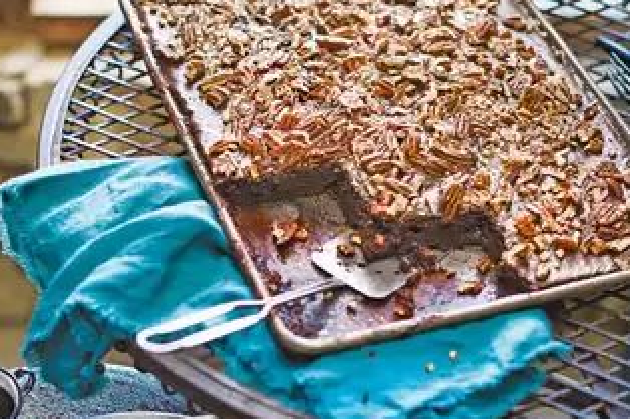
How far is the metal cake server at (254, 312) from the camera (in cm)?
131.2
